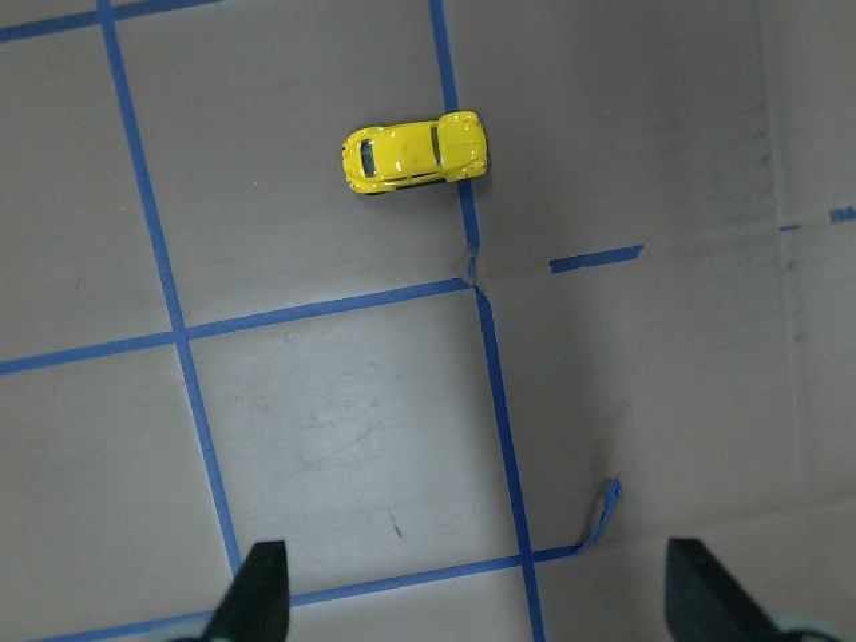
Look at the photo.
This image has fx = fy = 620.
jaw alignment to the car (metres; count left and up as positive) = (+0.029, +0.147)
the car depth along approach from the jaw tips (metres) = 0.293
